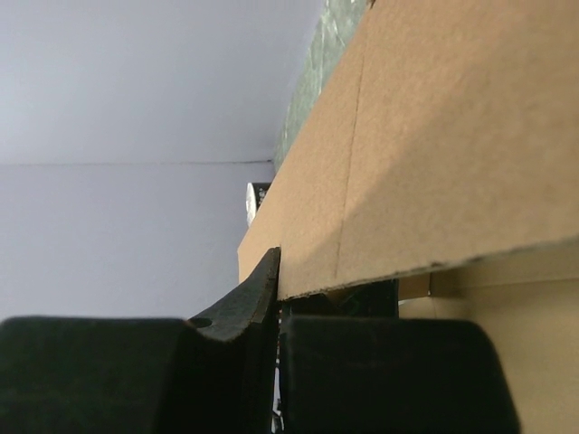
Distance, point (230, 214) to point (59, 132)?
1) 22.9 inches 2) 16.2 inches
Answer:
2
Quick one: point (175, 144) nearer the lens than point (467, 383)?
1) Yes 2) No
Answer:
2
How far is point (296, 262) located from point (152, 243)?
1) 21.1 inches 2) 30.7 inches
Answer:
2
Find the real distance, not the image one, between point (467, 383) and point (175, 144).
1) 79.2 inches 2) 36.0 inches
Answer:
2
Distance of point (296, 262) from the lens?
1) 8.6 inches 2) 4.5 inches
Answer:
2
Could you estimate how far point (218, 271) is from the camera?
1) 57.2 inches 2) 100.7 inches 3) 32.5 inches 4) 177.3 inches
Answer:
3
Tell me how far into the scene point (152, 243) sits, measured from the camera.
1) 22.0 inches 2) 32.2 inches
Answer:
2
